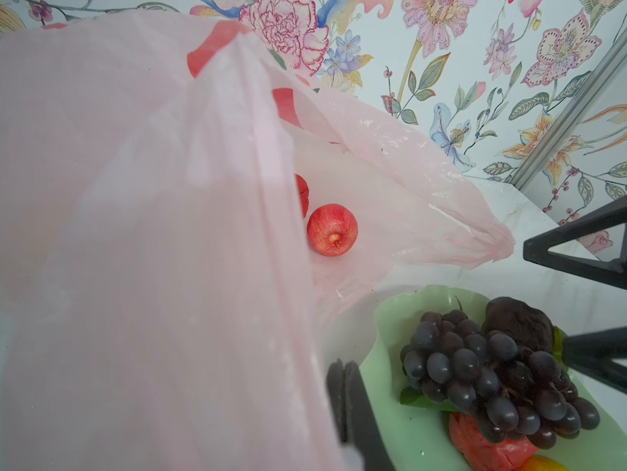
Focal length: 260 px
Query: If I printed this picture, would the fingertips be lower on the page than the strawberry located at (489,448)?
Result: No.
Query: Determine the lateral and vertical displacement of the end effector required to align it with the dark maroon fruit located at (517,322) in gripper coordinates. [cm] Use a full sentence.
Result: To center the dark maroon fruit located at (517,322) on the tool axis, the gripper moves 14.6 cm right and 7.5 cm down.
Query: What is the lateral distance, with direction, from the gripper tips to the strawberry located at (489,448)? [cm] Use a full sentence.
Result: The arm's lateral step to align the jaws with the strawberry located at (489,448) is 10.2 cm right.
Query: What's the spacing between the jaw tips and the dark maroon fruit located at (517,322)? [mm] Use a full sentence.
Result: The gap from the gripper tips to the dark maroon fruit located at (517,322) is around 192 mm.
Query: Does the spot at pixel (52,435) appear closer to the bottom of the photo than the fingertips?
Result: Yes.
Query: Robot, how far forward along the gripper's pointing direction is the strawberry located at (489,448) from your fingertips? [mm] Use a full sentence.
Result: Moving straight along its axis, the tool tip reaches the level of the strawberry located at (489,448) after 36 mm.
